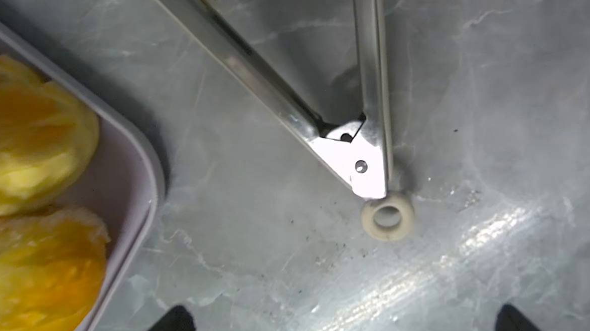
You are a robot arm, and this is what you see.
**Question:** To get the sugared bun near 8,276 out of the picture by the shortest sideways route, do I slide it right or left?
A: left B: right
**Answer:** A

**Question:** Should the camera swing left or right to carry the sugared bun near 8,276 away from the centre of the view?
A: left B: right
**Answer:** B

